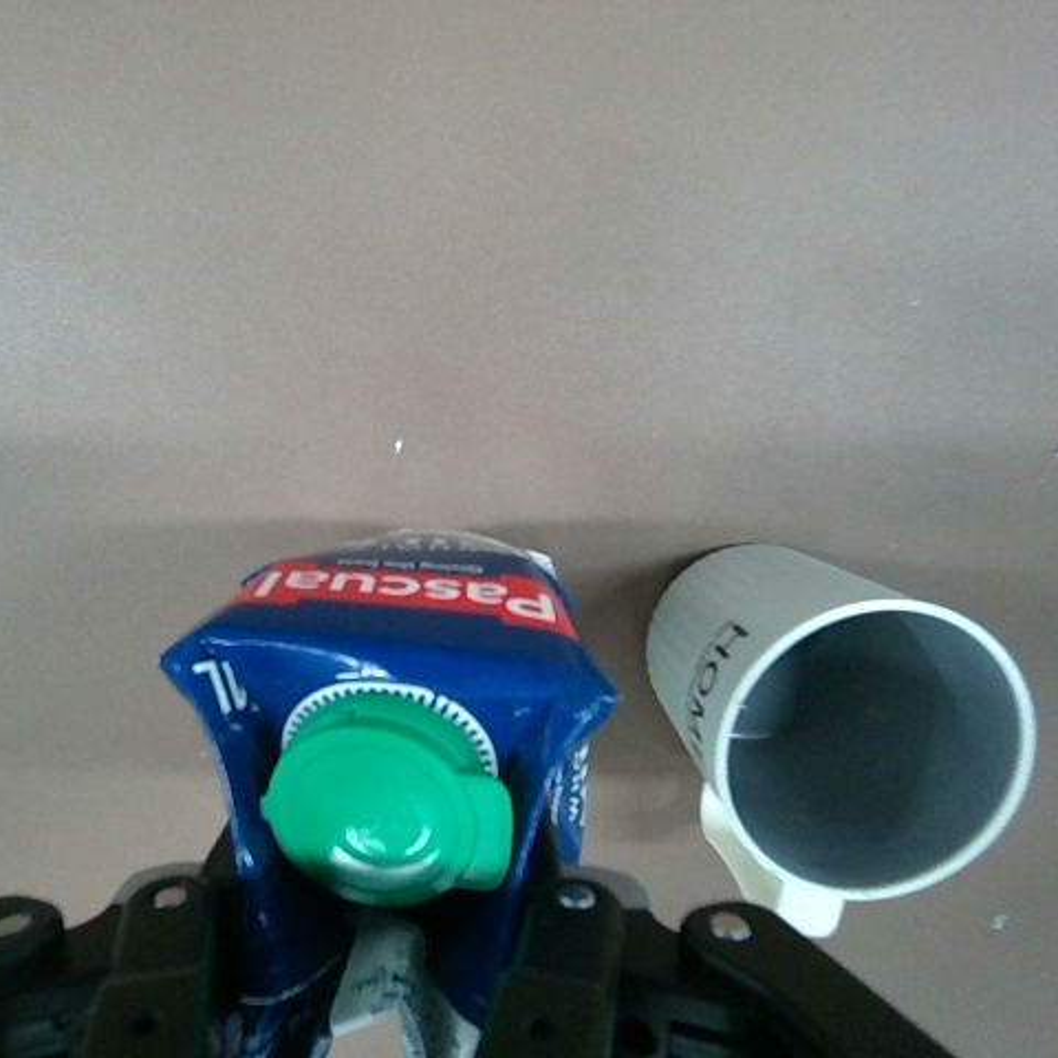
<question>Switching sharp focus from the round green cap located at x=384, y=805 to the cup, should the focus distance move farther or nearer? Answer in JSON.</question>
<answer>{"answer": "farther"}</answer>
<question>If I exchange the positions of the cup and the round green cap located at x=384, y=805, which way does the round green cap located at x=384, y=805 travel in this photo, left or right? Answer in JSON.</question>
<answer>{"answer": "right"}</answer>
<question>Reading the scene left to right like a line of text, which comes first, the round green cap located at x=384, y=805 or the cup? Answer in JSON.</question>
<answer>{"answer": "the round green cap"}</answer>
